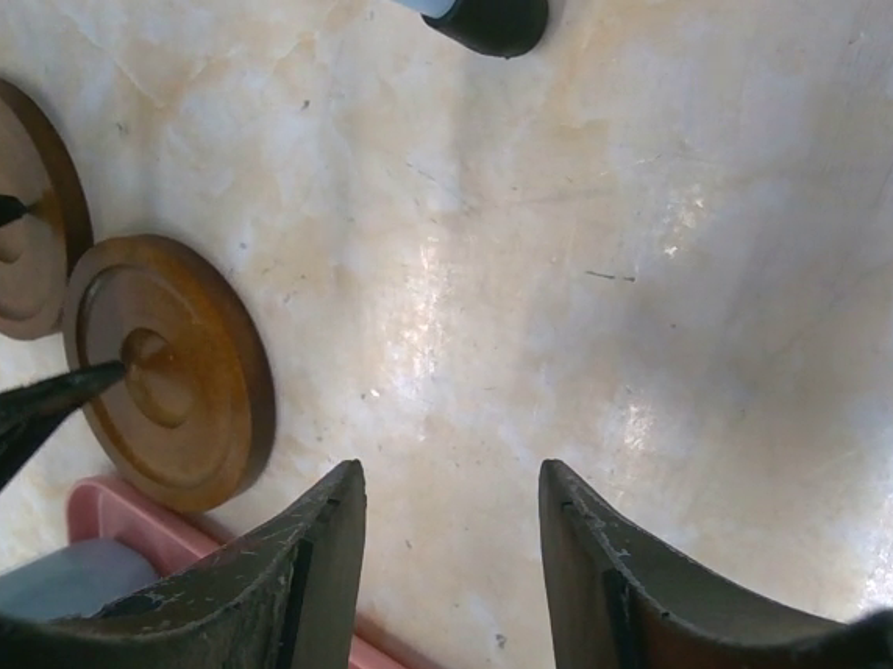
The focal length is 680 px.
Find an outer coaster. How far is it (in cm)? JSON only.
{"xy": [181, 424], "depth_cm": 26.1}
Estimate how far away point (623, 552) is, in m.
0.09
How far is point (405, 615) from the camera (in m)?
0.25
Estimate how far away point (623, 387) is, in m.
0.18
